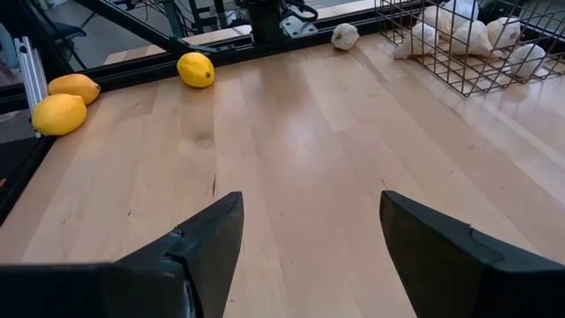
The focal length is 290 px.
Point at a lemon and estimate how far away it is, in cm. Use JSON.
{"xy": [73, 84], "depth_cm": 43.6}
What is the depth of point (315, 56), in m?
0.487
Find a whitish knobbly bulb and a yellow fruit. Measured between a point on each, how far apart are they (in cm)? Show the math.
Whitish knobbly bulb: pixel (346, 35), depth ~ 46.6 cm
Yellow fruit: pixel (59, 111), depth ~ 38.6 cm
Difference in the image plane ~ 42.8 cm
Depth difference = 46.6 - 38.6 = 8.0 cm
Distance = sqrt(difference in the image plane**2 + depth difference**2) = sqrt(42.8**2 + 8.0**2) = 43.5 cm
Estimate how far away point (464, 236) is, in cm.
6.9
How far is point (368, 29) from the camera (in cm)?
52.2
